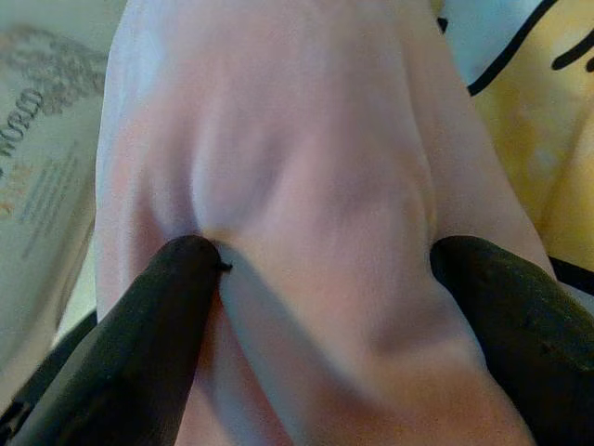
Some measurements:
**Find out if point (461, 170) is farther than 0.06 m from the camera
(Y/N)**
Y.

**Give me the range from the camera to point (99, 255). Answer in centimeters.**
Approximately 11.0 cm.

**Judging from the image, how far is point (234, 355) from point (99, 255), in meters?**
Approximately 0.053 m.

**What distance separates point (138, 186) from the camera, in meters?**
Approximately 0.099 m.

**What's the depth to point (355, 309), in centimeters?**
Approximately 7.4 cm.

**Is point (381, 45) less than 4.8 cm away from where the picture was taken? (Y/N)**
N.

